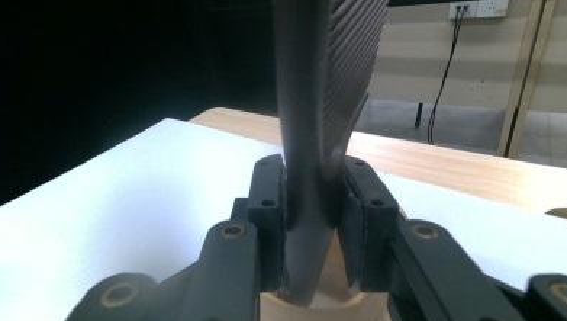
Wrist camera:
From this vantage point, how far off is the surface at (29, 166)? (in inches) 42.2
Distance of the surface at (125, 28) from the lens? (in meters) 1.221
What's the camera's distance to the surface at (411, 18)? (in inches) 47.7
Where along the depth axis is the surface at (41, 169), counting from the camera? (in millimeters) 1101
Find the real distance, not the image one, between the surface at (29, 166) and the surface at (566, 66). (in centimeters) 182.7
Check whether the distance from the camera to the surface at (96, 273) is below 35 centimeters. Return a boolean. True
